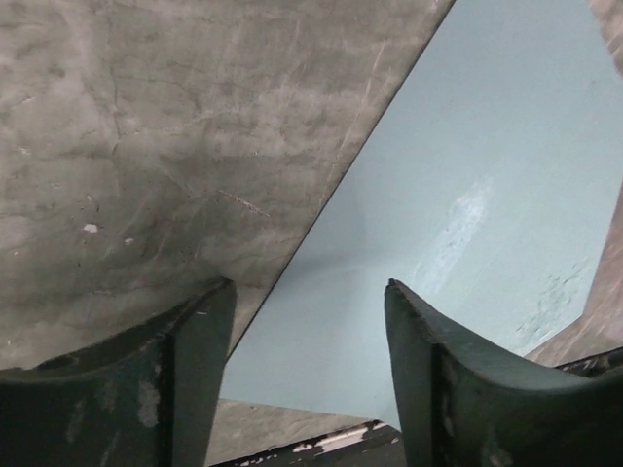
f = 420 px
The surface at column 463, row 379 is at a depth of 6.5 cm.
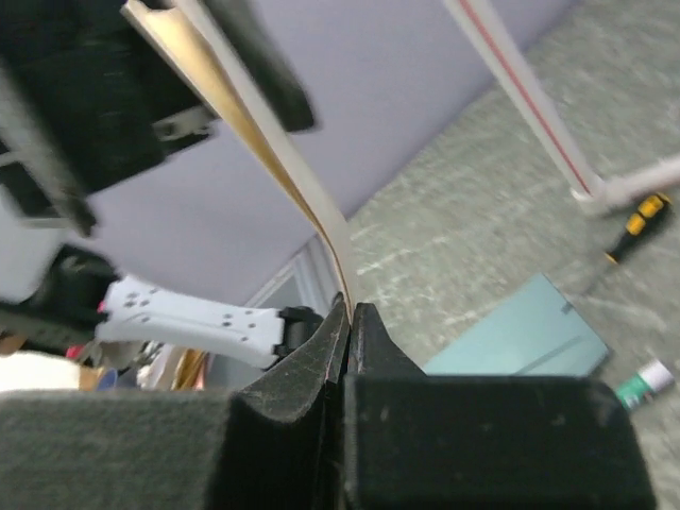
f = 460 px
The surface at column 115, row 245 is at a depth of 79.0 cm.
